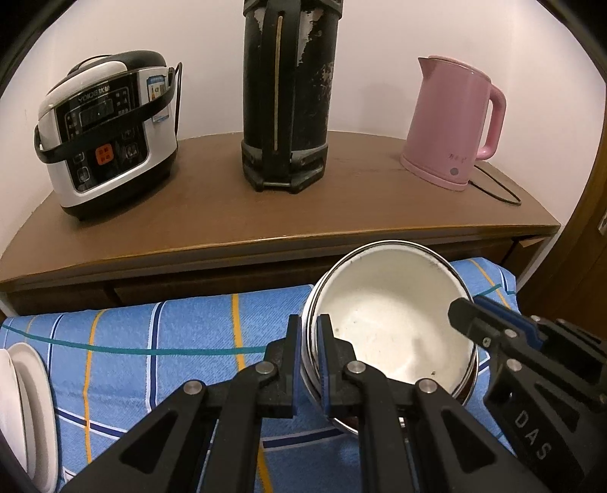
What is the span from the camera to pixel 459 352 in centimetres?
11.6

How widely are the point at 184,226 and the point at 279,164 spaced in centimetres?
12.1

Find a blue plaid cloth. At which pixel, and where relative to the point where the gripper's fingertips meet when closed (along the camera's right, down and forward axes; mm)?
(171, 334), offset (-117, 29, 42)

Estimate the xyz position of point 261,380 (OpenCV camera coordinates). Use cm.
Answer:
(-1.5, 4.1, 7.2)

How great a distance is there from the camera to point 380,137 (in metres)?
0.533

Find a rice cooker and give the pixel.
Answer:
(106, 132)

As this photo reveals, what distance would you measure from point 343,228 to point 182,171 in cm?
26.4

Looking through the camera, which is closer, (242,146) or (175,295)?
(175,295)

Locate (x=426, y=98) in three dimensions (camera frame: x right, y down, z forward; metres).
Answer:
(0.202, -0.270, 0.279)

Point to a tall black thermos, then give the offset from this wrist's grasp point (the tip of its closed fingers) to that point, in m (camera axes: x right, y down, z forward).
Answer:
(288, 94), offset (-0.016, -0.192, 0.049)

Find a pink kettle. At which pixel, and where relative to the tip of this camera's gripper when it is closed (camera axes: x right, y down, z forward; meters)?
(452, 121), offset (0.235, -0.259, 0.140)

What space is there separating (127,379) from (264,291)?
0.522ft

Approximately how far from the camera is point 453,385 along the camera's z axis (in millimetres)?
106

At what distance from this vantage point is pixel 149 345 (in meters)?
0.161

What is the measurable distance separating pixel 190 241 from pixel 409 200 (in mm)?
268

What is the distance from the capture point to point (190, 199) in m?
0.246

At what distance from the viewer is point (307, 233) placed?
0.703 feet

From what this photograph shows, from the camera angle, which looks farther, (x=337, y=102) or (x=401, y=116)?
(x=401, y=116)

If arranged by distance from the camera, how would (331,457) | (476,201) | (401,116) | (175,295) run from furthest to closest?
(401,116)
(476,201)
(175,295)
(331,457)

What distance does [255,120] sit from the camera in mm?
217

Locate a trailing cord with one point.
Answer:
(506, 200)

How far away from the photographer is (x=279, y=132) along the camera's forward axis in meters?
0.211

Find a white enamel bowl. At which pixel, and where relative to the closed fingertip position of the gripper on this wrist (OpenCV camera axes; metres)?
[395, 322], offset (0.062, 0.008, 0.020)
